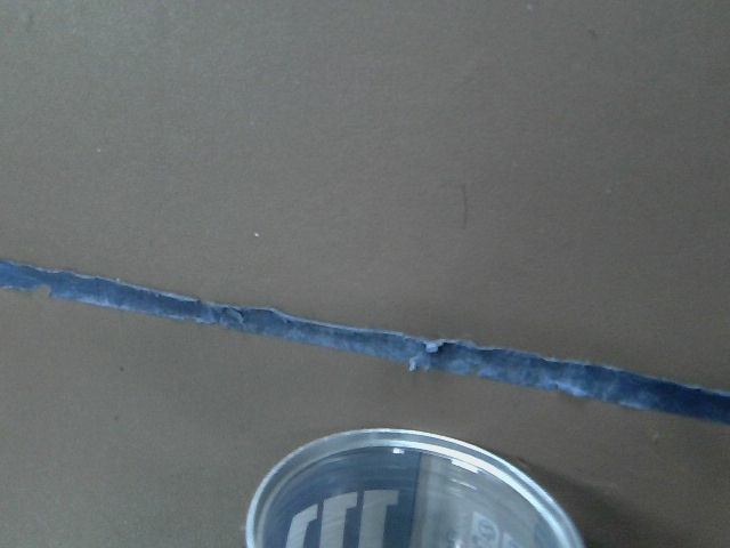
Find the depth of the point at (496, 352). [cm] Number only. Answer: 14.6
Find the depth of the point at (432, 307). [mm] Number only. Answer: 148
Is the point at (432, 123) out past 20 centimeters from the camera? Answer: nope
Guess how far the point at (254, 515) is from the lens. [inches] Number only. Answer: 5.6
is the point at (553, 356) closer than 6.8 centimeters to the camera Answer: nope
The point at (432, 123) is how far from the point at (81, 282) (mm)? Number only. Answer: 121
